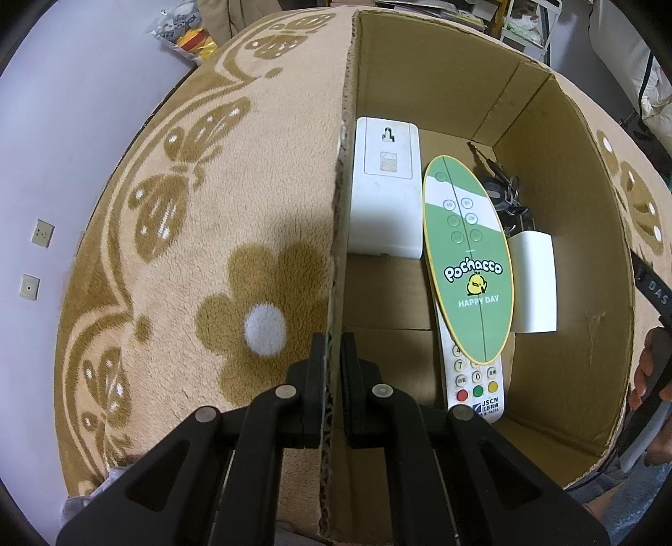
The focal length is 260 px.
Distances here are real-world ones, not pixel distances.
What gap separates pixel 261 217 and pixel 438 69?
0.565 ft

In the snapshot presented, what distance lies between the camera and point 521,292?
0.127 metres

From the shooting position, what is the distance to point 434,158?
0.169 meters

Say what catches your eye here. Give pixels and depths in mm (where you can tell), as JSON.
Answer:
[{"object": "cardboard box", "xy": [563, 235]}, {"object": "white remote control", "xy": [474, 390], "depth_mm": 131}]

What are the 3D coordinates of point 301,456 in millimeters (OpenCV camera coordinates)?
(-22, 130, 151)

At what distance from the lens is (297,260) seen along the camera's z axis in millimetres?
179

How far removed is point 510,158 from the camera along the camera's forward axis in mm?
167

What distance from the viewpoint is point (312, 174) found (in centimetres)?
19.3

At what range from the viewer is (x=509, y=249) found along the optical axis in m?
0.140

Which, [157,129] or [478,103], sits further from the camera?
[157,129]

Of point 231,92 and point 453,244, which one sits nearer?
point 453,244

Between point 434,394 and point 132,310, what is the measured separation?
269 millimetres

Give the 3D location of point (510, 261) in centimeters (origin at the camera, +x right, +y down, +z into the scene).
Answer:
(11.4, -0.8, 13.8)

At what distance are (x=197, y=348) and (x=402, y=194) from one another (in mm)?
185

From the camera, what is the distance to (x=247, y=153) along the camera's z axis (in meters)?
0.205

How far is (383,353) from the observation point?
15.7cm

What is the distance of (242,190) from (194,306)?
10.1 centimetres

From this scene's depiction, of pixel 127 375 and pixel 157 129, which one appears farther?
pixel 157 129
